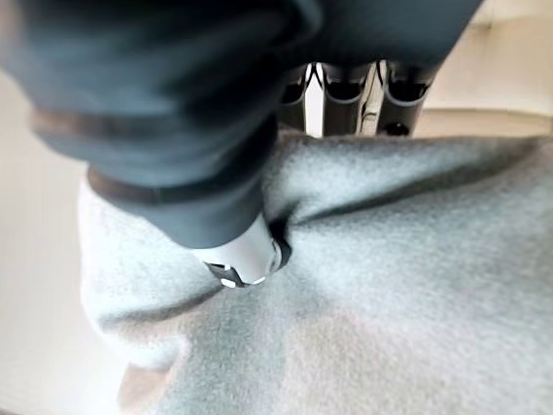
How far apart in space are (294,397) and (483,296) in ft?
0.224

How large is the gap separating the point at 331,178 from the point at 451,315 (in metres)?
0.057

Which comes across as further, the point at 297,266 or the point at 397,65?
the point at 297,266

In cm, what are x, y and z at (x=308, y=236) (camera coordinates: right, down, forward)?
(1.1, 1.0, 10.6)

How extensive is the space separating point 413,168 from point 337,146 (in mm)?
25

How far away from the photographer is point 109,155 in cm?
5.8

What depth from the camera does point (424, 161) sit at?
9.7cm

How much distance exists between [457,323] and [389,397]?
0.032m

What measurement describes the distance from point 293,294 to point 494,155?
0.261ft

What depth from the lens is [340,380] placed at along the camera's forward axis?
9.9 cm

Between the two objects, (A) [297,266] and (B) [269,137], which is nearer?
(B) [269,137]

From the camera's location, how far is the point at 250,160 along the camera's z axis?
2.78 inches

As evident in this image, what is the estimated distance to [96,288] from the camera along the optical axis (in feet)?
0.358

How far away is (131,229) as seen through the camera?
0.098 metres

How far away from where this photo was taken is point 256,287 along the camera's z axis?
0.113 meters

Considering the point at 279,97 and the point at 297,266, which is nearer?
the point at 279,97

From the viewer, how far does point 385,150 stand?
9.8cm

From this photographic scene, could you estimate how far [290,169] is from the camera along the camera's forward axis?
99 mm

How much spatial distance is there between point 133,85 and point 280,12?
2.9 centimetres

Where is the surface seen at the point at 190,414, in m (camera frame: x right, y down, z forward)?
(-0.029, 0.070, 0.100)

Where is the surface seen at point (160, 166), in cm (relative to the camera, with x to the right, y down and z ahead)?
(-2.3, -0.8, 6.1)
